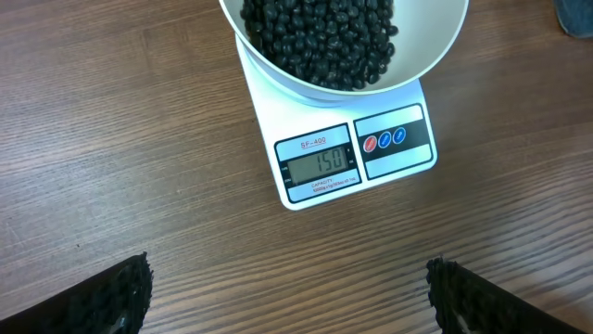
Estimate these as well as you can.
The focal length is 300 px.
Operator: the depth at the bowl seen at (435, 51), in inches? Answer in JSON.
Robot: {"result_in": 7.8}
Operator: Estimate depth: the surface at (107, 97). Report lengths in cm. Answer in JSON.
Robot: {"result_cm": 26.2}
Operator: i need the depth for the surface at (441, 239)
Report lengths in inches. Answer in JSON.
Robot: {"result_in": 11.6}
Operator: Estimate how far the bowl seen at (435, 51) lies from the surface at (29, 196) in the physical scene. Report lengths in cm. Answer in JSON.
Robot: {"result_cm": 33.6}
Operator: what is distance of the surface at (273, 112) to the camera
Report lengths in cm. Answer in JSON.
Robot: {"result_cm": 25.6}
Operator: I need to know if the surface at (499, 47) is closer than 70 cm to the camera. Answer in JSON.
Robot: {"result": true}
